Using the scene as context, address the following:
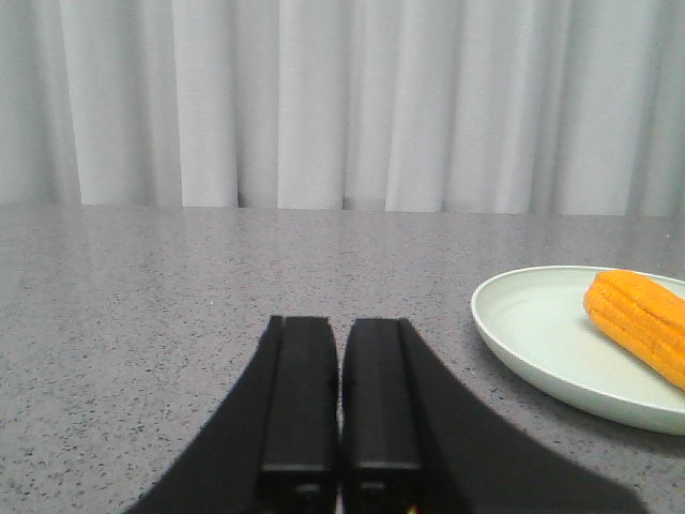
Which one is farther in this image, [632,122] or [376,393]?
[632,122]

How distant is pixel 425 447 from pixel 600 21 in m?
0.703

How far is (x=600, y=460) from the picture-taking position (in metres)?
0.249

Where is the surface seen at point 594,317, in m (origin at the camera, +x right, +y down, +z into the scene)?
(0.174, 0.058, 0.366)

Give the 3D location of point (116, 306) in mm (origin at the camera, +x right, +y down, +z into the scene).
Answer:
(-181, 58, 420)

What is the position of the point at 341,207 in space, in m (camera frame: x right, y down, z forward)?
(-0.002, -0.037, 0.747)

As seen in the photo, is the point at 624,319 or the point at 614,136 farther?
the point at 614,136

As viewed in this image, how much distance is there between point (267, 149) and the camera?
745 millimetres

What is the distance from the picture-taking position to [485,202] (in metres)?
0.726

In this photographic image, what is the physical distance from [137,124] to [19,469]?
0.581 m

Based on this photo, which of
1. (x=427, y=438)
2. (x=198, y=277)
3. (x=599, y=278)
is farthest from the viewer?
(x=198, y=277)

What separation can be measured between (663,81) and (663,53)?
3.6 cm

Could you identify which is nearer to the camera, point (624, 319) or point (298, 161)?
point (624, 319)

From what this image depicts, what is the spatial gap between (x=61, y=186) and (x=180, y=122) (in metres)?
0.224

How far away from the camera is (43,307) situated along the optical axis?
42.0cm

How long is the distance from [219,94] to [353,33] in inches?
7.69

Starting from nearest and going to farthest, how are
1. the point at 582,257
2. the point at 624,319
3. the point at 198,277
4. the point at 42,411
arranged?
the point at 42,411
the point at 624,319
the point at 198,277
the point at 582,257

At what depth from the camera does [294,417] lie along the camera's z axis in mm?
82

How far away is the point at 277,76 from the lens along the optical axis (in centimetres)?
71.5

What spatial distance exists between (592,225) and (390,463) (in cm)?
66.0

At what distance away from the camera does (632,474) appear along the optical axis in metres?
0.240

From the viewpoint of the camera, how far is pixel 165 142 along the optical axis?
75.1 centimetres

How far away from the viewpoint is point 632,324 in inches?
13.15
